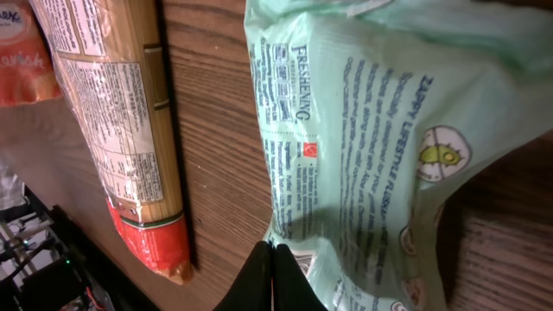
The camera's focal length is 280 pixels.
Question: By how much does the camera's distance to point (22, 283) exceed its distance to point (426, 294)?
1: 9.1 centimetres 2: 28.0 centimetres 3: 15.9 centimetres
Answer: 2

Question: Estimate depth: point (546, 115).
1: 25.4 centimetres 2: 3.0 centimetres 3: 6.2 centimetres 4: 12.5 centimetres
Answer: 3

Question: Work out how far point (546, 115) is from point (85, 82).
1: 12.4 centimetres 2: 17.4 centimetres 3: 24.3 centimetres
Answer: 2

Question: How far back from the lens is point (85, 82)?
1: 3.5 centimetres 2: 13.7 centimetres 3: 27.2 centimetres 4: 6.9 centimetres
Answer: 2

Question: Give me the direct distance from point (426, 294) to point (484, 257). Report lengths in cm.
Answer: 2.1 centimetres

